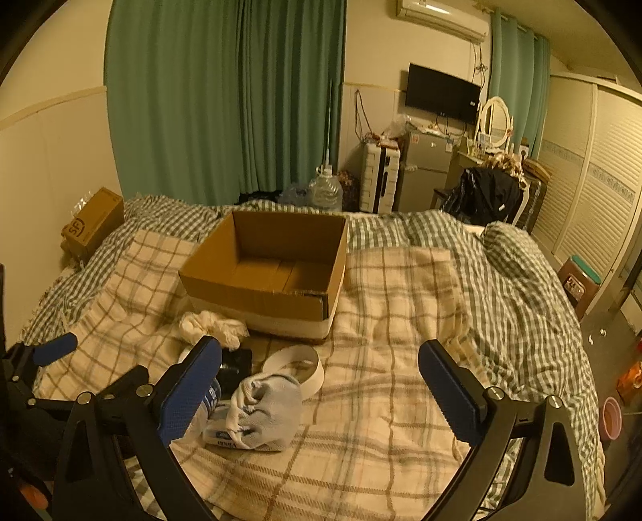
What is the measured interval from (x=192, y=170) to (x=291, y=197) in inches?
35.29

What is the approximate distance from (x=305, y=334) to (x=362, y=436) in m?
0.161

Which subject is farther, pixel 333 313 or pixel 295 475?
pixel 333 313

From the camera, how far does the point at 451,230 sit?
486mm

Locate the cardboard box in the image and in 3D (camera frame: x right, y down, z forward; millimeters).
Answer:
(257, 296), at (-78, 35, 298)

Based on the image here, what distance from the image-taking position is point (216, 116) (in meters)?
1.451

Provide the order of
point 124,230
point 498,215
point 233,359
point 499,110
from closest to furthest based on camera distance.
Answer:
point 233,359
point 124,230
point 498,215
point 499,110

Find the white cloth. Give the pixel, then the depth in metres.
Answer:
(212, 327), 0.312 metres

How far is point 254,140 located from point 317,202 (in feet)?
3.067

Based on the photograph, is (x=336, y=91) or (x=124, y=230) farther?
(x=336, y=91)

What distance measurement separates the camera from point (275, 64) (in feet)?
5.137

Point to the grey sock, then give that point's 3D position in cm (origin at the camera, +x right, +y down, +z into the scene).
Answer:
[264, 412], at (-4.4, 11.4, 16.8)

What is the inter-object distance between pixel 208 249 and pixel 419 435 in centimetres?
40.0

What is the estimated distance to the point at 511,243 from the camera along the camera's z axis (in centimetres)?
47.8

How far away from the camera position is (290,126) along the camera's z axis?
6.372 feet

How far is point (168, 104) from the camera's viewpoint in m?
0.872

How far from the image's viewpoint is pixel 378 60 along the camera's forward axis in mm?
1518

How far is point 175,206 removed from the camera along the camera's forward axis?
2.126 ft

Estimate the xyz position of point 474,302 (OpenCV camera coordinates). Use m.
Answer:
(0.261, 0.057, 0.359)

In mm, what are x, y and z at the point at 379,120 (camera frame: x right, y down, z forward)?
(532, -1316, 1881)
